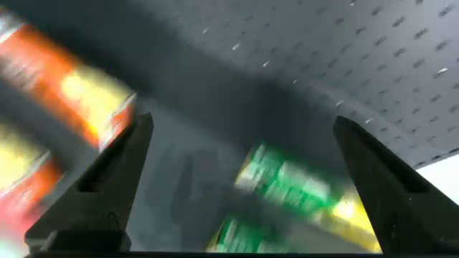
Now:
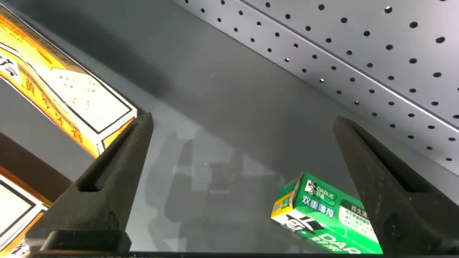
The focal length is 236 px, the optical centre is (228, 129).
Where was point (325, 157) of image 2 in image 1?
[278, 139]
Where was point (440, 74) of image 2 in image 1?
[352, 71]
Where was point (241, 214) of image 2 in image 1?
[212, 183]
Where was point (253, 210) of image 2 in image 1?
[222, 179]
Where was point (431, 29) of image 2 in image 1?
[338, 39]
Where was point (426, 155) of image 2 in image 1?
hidden
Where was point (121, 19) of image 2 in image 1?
[108, 36]
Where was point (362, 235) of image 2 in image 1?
[298, 186]
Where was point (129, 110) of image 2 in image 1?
[122, 103]
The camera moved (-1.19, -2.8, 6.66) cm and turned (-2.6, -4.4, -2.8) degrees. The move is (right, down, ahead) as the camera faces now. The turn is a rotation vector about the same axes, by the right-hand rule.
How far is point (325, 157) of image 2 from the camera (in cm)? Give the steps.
In image 1: (278, 139)
Lens distortion: small
With the camera's turn undone = (278, 139) rotated by (2.6, 4.4, 2.8) degrees = (297, 131)
Shift in x = 297 - 325 = -28 px
Pixels from centre = 297 - 228 = 69 px
Depth = (focal length * move right - pixels from centre * move ahead) / shift = (236 * (-1.19) - 69 * 6.66) / (-28) = (-280.84 - 459.54) / (-28) = -740.38 / (-28) = 26.4 cm
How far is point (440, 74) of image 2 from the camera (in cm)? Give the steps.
In image 1: (352, 71)
Lens distortion: small
With the camera's turn undone = (352, 71) rotated by (2.6, 4.4, 2.8) degrees = (381, 64)
Shift in x = 381 - 440 = -59 px
Pixels from centre = 381 - 228 = 153 px
Depth = (focal length * move right - pixels from centre * move ahead) / shift = (236 * (-1.19) - 153 * 6.66) / (-59) = (-280.84 - 1018.98) / (-59) = -1299.82 / (-59) = 22.0 cm
